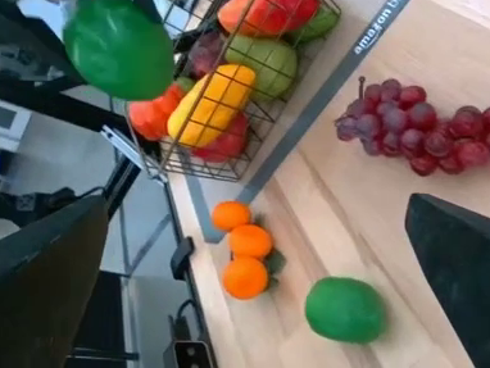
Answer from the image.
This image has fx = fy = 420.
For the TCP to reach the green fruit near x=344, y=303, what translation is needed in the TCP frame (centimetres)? right: 8.3 centimeters, down: 16.2 centimeters, forward: 14.5 centimeters
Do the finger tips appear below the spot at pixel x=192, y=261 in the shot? no
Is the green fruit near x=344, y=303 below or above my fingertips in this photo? below
